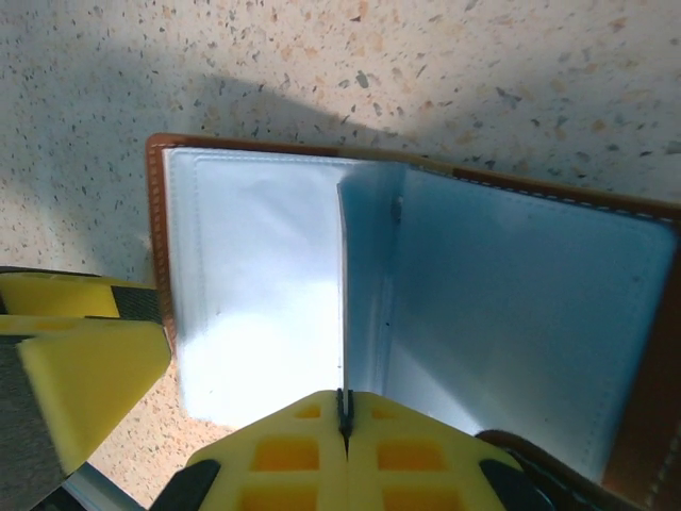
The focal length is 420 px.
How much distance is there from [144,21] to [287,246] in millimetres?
109

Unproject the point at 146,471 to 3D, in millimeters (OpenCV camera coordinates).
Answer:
(-115, 124, 243)

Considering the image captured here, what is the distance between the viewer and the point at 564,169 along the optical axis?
0.100 meters

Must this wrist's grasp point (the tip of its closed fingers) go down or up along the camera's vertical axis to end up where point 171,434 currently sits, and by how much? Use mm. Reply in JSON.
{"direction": "down", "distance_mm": 58}

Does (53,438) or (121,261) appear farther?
(121,261)

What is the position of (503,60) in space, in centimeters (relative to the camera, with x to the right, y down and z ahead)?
(3.9, -4.8, 10.0)

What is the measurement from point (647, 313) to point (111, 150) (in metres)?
0.200

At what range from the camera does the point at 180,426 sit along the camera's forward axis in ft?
0.692

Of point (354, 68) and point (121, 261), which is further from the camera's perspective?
point (121, 261)

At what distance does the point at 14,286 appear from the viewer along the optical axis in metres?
0.159

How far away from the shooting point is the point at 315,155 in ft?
0.403

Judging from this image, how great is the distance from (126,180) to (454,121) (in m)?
0.145

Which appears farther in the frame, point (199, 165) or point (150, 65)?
point (150, 65)

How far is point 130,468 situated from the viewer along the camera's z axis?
0.827 ft

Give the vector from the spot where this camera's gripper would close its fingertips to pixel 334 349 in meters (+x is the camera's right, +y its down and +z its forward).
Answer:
(-0.004, -0.007, 0.033)

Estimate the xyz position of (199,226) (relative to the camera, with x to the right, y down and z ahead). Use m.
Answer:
(-0.043, -0.010, 0.125)

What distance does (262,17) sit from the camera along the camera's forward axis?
12.9 cm

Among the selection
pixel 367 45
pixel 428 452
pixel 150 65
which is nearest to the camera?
pixel 428 452

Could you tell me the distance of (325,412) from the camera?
79mm

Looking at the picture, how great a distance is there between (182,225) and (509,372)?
9.9 centimetres

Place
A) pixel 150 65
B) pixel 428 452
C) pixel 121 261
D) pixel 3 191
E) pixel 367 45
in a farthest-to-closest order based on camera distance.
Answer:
pixel 3 191
pixel 121 261
pixel 150 65
pixel 367 45
pixel 428 452

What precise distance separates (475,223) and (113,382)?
103 mm

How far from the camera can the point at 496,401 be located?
4.06 inches

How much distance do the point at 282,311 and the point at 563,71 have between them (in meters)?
0.097

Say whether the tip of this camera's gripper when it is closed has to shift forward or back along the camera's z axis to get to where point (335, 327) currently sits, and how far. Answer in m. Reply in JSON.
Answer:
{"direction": "forward", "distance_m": 0.031}

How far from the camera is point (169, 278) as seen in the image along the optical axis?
5.33 inches

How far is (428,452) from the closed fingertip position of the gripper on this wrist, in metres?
0.027
